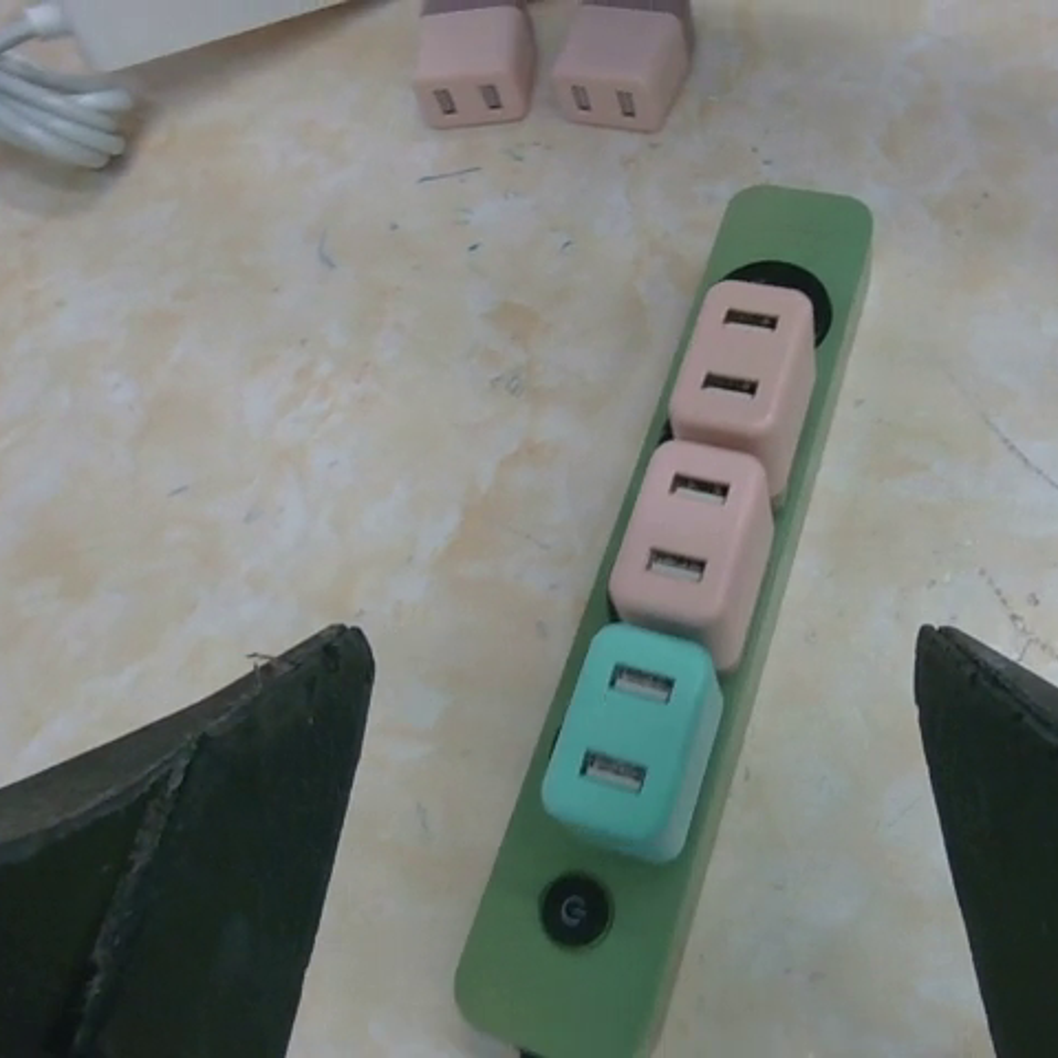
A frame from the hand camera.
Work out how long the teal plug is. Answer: 42 millimetres
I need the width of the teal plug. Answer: 29 millimetres
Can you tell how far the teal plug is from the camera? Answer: 185 millimetres
